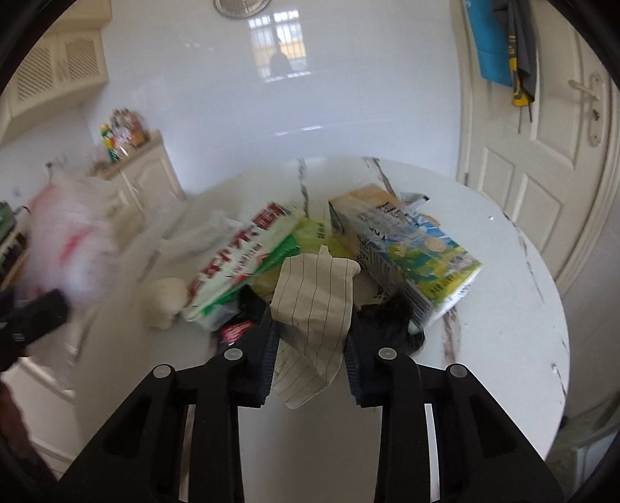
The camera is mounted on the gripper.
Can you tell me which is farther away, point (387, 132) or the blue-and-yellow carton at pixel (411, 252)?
Point (387, 132)
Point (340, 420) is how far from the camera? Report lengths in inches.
About 4.4in
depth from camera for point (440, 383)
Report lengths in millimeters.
About 63mm
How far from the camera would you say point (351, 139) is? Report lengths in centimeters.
About 112.8cm
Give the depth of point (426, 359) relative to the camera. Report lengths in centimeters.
About 12.9cm
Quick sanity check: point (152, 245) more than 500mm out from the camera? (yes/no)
No
